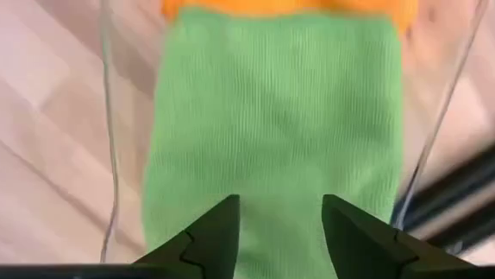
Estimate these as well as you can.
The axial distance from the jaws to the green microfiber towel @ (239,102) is 3.6 inches.
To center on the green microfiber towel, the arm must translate left.
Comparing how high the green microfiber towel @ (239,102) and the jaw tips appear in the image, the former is higher.
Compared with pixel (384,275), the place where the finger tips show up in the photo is higher.
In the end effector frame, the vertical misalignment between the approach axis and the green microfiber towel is 1.0 inches up.
